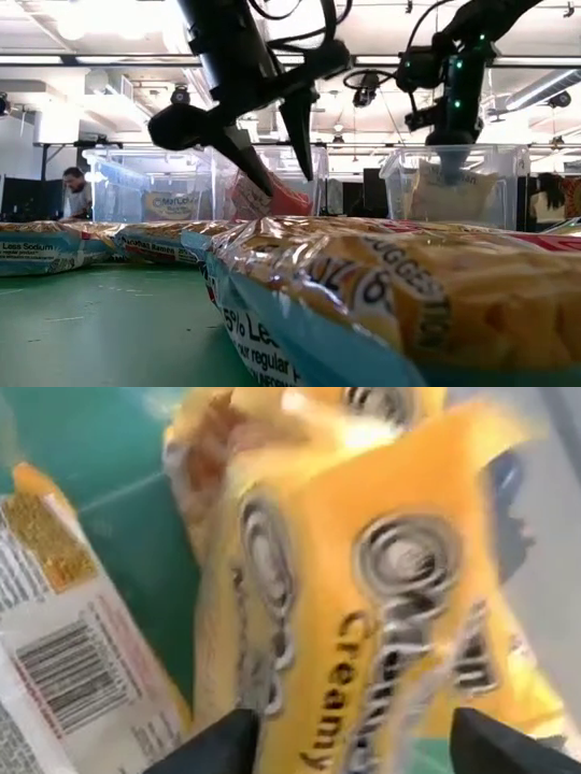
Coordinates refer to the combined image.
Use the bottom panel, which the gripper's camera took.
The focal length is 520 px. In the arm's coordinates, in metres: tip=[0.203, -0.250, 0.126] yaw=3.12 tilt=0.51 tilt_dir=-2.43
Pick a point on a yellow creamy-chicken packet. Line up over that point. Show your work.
Yellow creamy-chicken packet: pixel (360, 668)
Where the gripper would land: (230, 687)
Offset right in the picture ~ -0.011 m (as if seen from straight overhead; perspective puts the point's pixel right of the landing spot)
Offset up in the picture ~ 0.017 m
Picture right, in the arm's axes = (cos(yaw), sin(yaw)) = (cos(3.12), sin(3.12)) = (-1.000, 0.022)
Picture up, in the arm's axes = (-sin(yaw), cos(yaw)) = (-0.022, -1.000)
Move = offset right * picture right + offset up * picture up = -0.011 * (-1.000, 0.022) + 0.017 * (-0.022, -1.000) = (0.011, -0.017) m
Goal = tip + move = (0.203, -0.250) + (0.011, -0.017) = (0.214, -0.267) m
Distance to move = sqrt(0.011**2 + (-0.017)**2) = 0.02025 m
Already lined up (within 0.02 m)? 0.02025 >= 0.02, so no
